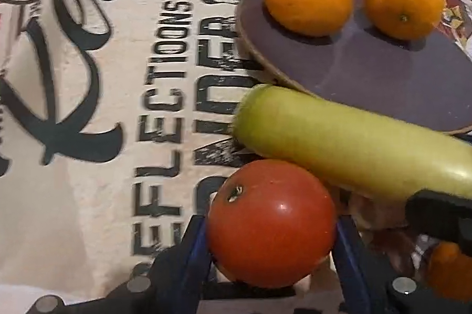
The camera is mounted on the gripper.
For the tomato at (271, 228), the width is 45 mm.
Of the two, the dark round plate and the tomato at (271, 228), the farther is the dark round plate.
